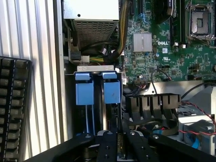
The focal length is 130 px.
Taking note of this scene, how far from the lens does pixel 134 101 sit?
238 millimetres

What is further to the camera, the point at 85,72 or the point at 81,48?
the point at 81,48

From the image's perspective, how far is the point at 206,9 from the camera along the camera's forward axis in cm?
33.6

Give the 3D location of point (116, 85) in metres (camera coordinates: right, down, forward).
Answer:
(0.010, 0.006, 0.168)

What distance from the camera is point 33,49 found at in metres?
0.302

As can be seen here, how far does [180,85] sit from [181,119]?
0.395 feet

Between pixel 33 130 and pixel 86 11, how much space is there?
29.1 centimetres

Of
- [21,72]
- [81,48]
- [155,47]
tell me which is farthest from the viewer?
[155,47]

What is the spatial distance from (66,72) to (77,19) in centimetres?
6.1

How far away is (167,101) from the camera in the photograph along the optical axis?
248 mm

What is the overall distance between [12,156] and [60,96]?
0.237 m

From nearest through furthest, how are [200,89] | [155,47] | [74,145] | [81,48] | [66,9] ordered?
1. [74,145]
2. [66,9]
3. [81,48]
4. [155,47]
5. [200,89]

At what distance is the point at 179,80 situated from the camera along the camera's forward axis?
0.334m

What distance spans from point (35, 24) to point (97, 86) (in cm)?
23.0

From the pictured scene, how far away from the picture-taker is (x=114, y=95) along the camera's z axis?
0.168 m

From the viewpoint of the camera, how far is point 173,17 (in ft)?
1.030

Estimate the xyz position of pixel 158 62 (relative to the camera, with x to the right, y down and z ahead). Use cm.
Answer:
(12.2, -4.4, 32.3)

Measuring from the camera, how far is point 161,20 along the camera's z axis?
277 millimetres

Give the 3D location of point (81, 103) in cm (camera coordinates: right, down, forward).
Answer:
(-3.3, 2.8, 16.2)

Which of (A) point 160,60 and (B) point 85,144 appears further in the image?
(A) point 160,60

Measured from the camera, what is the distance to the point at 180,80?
334 millimetres

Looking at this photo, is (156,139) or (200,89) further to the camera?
(200,89)

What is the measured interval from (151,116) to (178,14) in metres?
0.238
